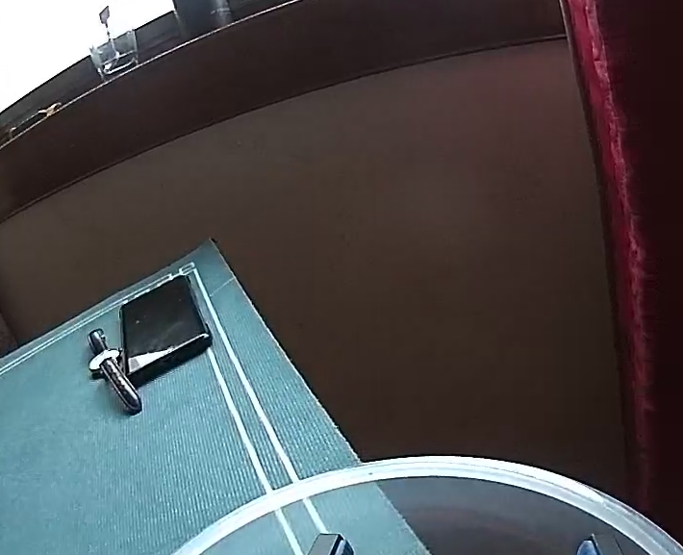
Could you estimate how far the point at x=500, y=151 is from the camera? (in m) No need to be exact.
0.65 m

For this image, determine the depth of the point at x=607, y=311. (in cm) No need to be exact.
69 cm

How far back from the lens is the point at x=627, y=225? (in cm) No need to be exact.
41 cm

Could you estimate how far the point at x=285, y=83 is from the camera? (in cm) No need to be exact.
69 cm

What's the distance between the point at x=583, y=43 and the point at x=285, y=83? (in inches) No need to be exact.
14 in

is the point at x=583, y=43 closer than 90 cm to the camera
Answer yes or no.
yes

